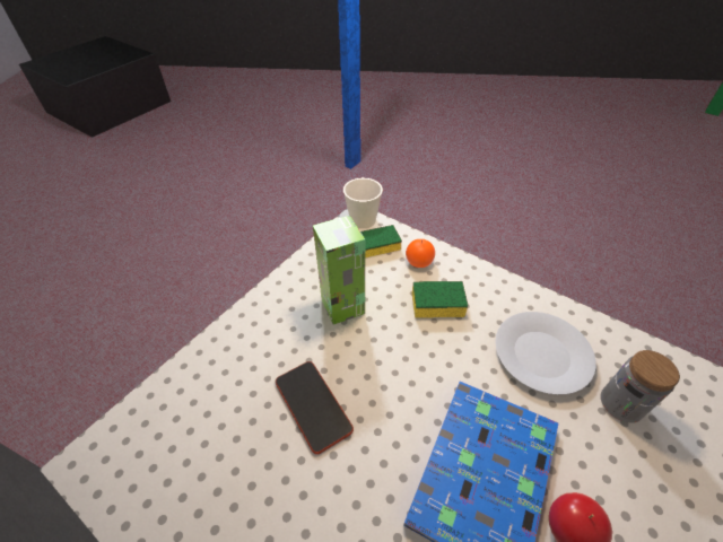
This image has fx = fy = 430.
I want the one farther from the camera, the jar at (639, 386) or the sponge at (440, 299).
The sponge
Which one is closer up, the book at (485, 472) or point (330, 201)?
The book at (485, 472)
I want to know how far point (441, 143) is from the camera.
259.8 centimeters
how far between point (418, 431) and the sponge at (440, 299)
25.3 centimeters
